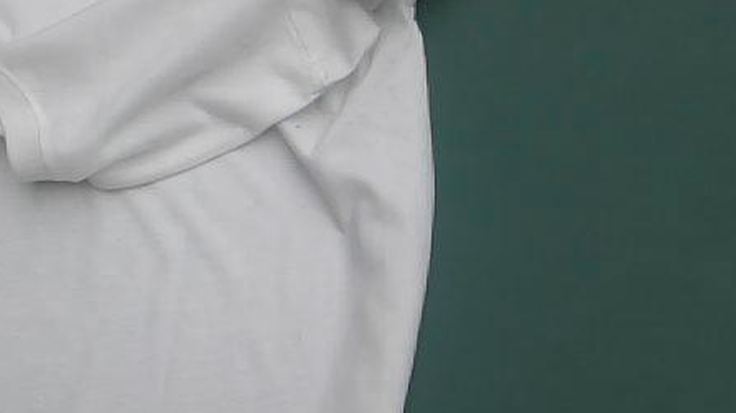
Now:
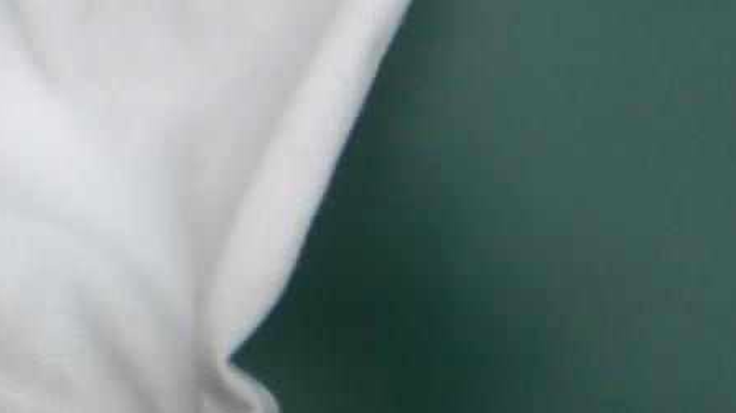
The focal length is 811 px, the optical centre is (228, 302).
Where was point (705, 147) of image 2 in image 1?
[489, 204]
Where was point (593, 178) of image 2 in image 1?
[442, 218]
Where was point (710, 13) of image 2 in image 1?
[483, 152]
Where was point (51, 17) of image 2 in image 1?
[192, 151]
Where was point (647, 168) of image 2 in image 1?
[465, 213]
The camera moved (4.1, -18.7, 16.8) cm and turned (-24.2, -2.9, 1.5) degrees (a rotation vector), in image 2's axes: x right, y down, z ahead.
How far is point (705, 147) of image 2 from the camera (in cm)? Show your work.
Match in image 1: (489, 204)
Lens distortion: small
Corrected for the turn = (489, 204) rotated by (24.2, 2.9, -1.5) degrees = (575, -203)
Shift in y = -203 - 147 = -350 px
Pixels from centre = -203 - 302 = -505 px
Depth = (focal length * move down - pixels from centre * move ahead) / shift = (811 * (-18.7) - (-505) * 16.8) / (-350) = (-15165.7 - (-8484)) / (-350) = -6681.7 / (-350) = 19.1 cm
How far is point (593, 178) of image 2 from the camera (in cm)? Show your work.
Match in image 1: (442, 218)
Lens distortion: small
Corrected for the turn = (442, 218) rotated by (24.2, 2.9, -1.5) degrees = (516, -181)
Shift in y = -181 - 178 = -359 px
Pixels from centre = -181 - 302 = -483 px
Depth = (focal length * move down - pixels from centre * move ahead) / shift = (811 * (-18.7) - (-483) * 16.8) / (-359) = (-15165.7 - (-8114.4)) / (-359) = -7051.3 / (-359) = 19.6 cm
